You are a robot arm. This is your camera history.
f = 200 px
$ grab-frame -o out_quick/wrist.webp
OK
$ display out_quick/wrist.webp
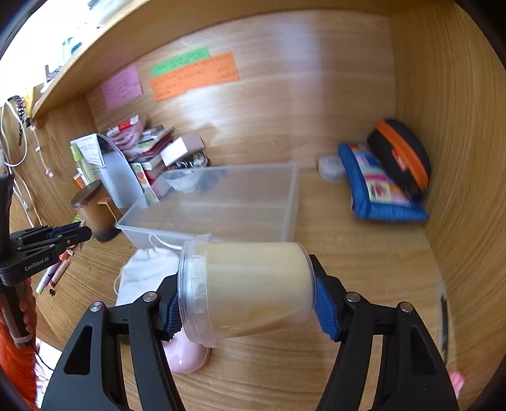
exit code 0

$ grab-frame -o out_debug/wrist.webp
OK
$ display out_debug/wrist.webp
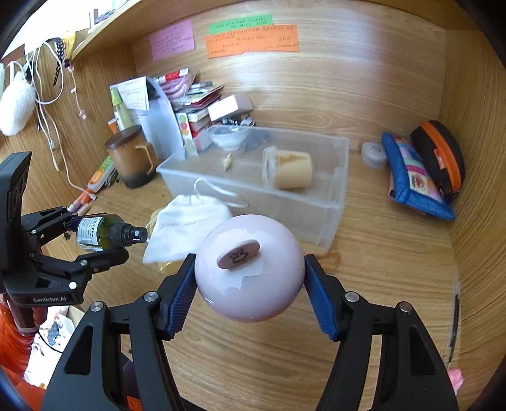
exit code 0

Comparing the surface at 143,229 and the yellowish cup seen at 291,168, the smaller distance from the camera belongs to the surface at 143,229.
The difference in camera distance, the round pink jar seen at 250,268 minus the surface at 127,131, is -23.7 cm.
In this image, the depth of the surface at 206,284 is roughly 8.9 cm.
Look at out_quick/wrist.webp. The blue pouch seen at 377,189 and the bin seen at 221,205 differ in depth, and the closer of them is the blue pouch.
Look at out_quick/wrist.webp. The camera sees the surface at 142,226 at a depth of 30.6 cm.
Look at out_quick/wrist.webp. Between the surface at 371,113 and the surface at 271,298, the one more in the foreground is the surface at 271,298.
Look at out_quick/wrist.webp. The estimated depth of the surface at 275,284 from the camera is 8.7 cm.
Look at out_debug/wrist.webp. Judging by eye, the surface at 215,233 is 10.1 cm from the camera.
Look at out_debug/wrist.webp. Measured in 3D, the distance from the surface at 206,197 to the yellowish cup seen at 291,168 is 12.7 cm.
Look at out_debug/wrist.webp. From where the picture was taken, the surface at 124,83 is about 29.2 cm away.
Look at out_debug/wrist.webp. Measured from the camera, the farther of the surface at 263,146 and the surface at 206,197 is the surface at 263,146.
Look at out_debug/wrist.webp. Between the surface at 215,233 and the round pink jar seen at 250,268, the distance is 2.7 cm.
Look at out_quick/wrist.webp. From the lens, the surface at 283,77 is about 30.6 cm away.
